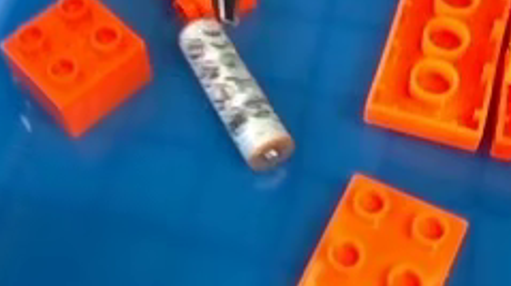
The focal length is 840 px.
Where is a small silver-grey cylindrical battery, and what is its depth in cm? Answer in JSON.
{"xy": [231, 86], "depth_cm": 22.5}
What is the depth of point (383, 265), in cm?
19.3
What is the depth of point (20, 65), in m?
0.231
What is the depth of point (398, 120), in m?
0.216
